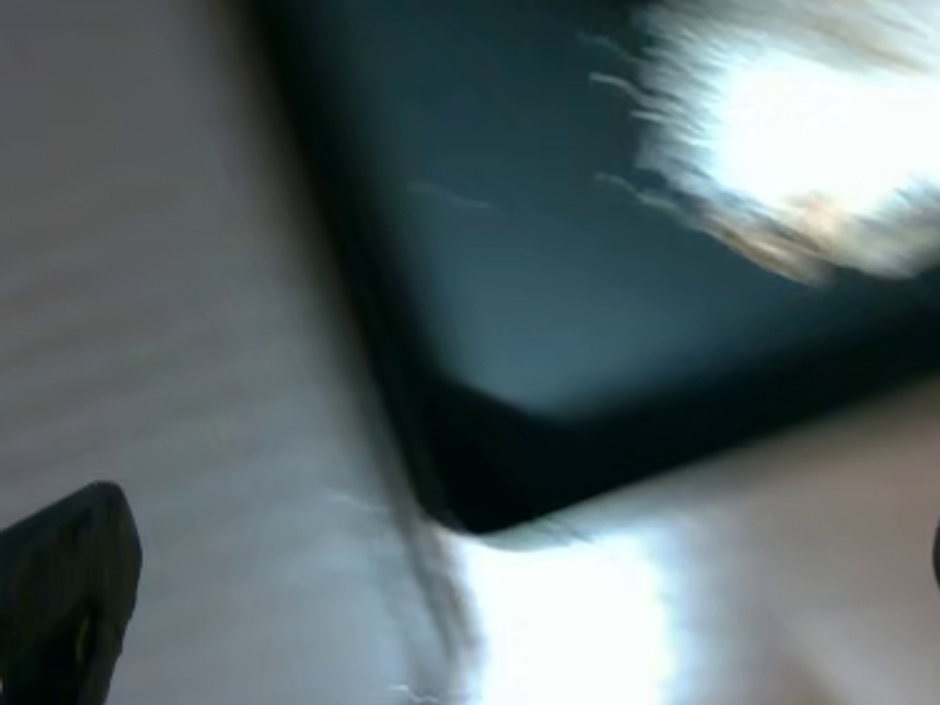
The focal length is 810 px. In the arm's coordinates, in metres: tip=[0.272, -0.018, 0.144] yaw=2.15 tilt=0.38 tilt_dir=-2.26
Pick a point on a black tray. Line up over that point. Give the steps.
Black tray: pixel (591, 346)
Spot straight below the gripper: (581, 335)
Gap right in the image ≈ 0.003 m
Gap up in the image ≈ -0.003 m
Image right, in the arm's axes = (cos(yaw), sin(yaw)) = (cos(2.15), sin(2.15)) = (-0.547, 0.837)
Image up, in the arm's axes = (-sin(yaw), cos(yaw)) = (-0.837, -0.547)
Move = gap right × image right + gap up × image up = 0.003 × (-0.547, 0.837) + (-0.003) × (-0.837, -0.547) = (0.001, 0.004) m
Goal = tip + move = (0.272, -0.018) + (0.001, 0.004) = (0.273, -0.014) m
Length of the move = √(0.001² + 0.004²) = 0.004 m
Already lined up (within 0.02 m)? 0.004 < 0.02, so yes
